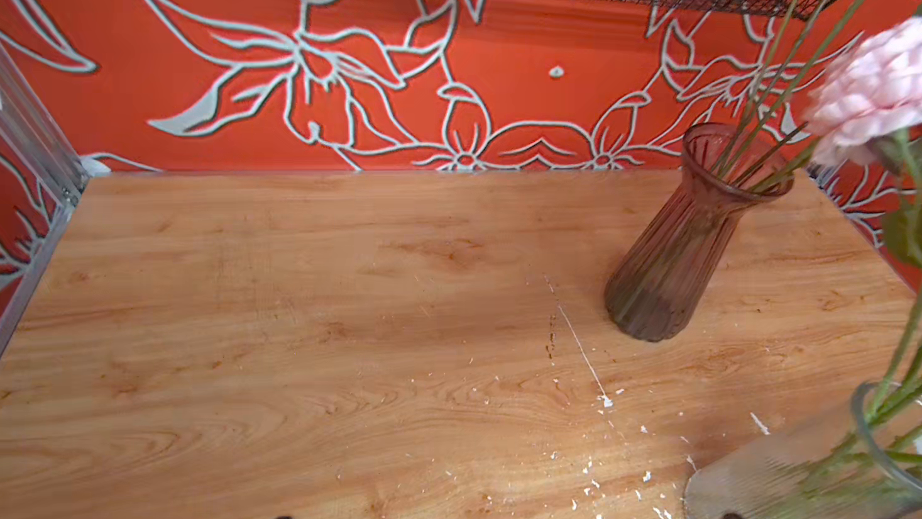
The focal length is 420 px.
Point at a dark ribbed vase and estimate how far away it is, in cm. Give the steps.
Pixel: (660, 279)
Edges: (614, 322), (741, 156)
Size in the image = sqrt((741 - 614)^2 + (322 - 156)^2) = 209 px
Physical size ≈ 20.7 cm
Depth = focal length * physical size / size in the image = 420 * 20.7 / 209 = 41.6 cm
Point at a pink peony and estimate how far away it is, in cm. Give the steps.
Pixel: (911, 75)
Edges: (883, 33), (917, 124)
Size in the image = sqrt((917 - 883)^2 + (124 - 33)^2) = 97 px
Physical size ≈ 4.4 cm
Depth = focal length * physical size / size in the image = 420 * 4.4 / 97 = 19.1 cm
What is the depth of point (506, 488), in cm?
38.6
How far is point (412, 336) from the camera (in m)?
0.462
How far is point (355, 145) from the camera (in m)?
0.599
